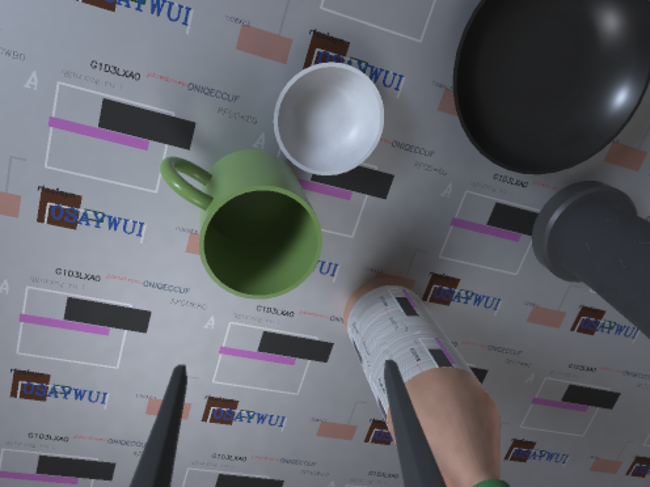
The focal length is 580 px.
farthest of the bowl located at (328, 118) and the bottle located at (435, 397) = the bowl
d(the bottle located at (435, 397), the mug located at (250, 225)) = 19.3 cm
d_depth(the spot at (219, 460), the spot at (64, 210)) = 11.9 cm
the mug located at (250, 225) depth (from camera) = 45.4 cm
3D distance between the spot at (378, 225) and the bowl located at (328, 118) = 10.1 cm
the spot at (29, 363) depth (from camera) = 46.8 cm
farther from lens, the spot at (378, 225) or the spot at (220, 28) = the spot at (378, 225)
